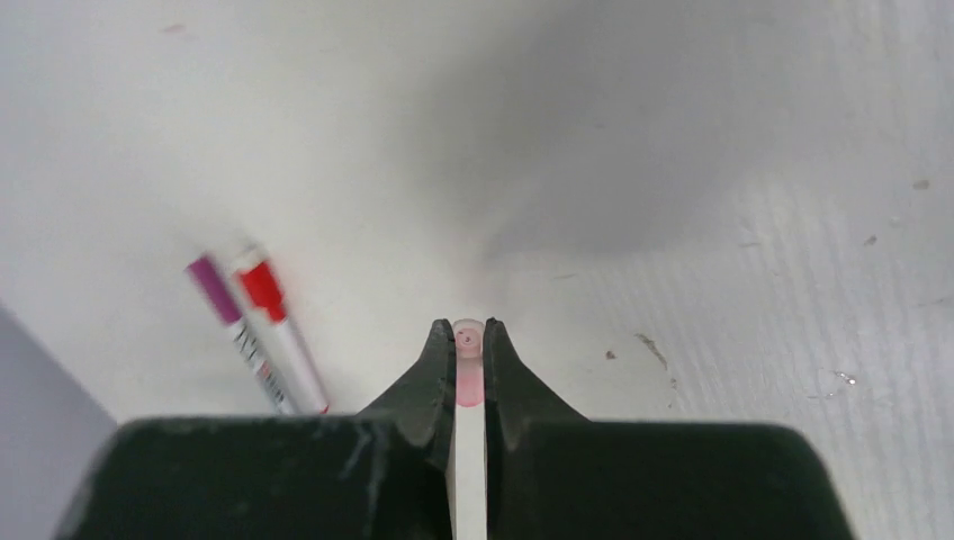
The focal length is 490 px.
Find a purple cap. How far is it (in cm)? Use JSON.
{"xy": [204, 270], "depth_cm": 26.0}
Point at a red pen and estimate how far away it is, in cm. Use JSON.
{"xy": [257, 280], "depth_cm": 23.9}
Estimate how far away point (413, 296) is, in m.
0.211
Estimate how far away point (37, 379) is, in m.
0.560
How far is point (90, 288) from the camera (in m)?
0.360
